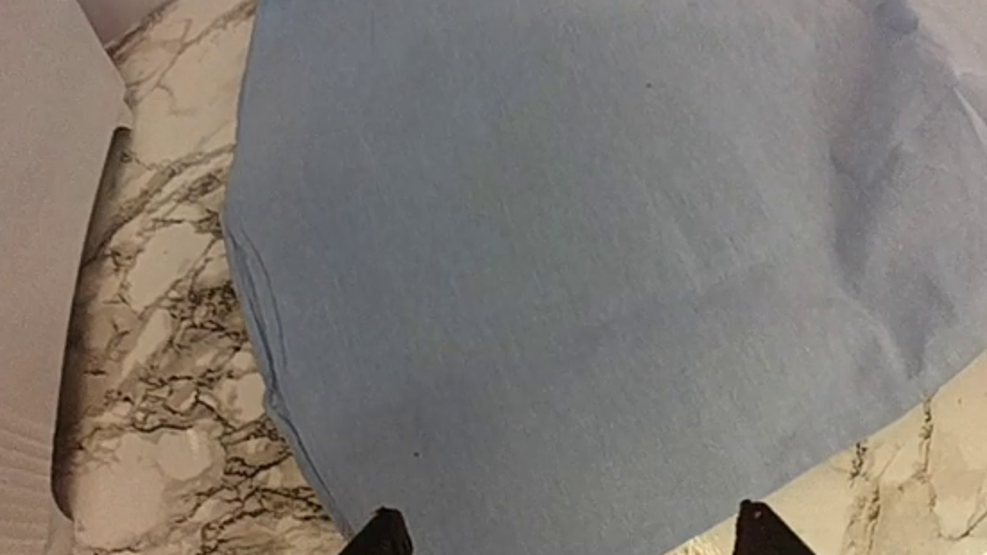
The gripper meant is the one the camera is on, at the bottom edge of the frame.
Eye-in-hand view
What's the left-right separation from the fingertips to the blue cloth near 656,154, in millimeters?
About 40 millimeters to the right.
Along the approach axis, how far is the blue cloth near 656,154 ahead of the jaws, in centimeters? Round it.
About 20 centimeters, forward only.
